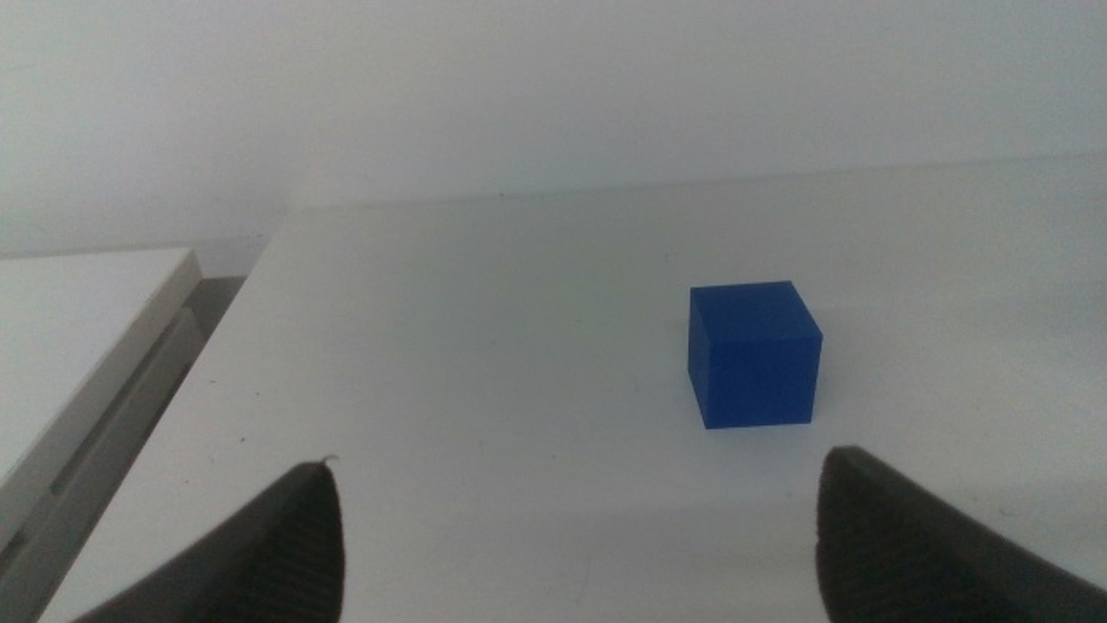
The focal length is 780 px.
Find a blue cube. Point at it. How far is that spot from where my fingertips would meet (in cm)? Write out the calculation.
Where the fingertips would meet: at (579, 515), depth ≈ 11.9 cm
Blue cube: at (755, 336), depth ≈ 34.9 cm
Forward = object depth - fingertip depth = 34.9 - 11.9 = 23.0 cm
Right of the fingertips ≈ 8.6 cm
Down from the fingertips ≈ -2.0 cm
Distance = √(forward² + right² + down²) = √(23.0² + 8.6² + (-2.0)²) = 24.6 cm
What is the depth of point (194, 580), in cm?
8.4
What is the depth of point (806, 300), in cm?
46.3
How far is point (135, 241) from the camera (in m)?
0.63
